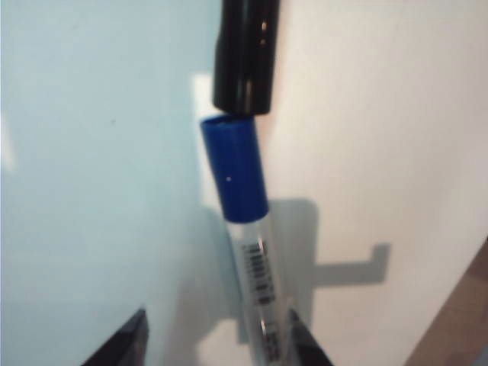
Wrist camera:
<question>In the gripper frame, what is the left/right and up/down move toward the blue marker located at 237,171? Answer in cm.</question>
<answer>0.5 cm right, 3.2 cm up</answer>
<question>Compute the distance along the gripper's forward axis from the finger tips to the black cap located at 244,62. Answer in cm.</question>
<answer>3.1 cm</answer>
<question>Tell me the horizontal and vertical moves to align the end effector with the black cap located at 244,62. Answer in cm.</question>
<answer>0.7 cm right, 6.3 cm up</answer>
<question>In the direction the gripper is pointing, how far off is the blue marker located at 237,171? Answer in cm.</question>
<answer>2.8 cm</answer>
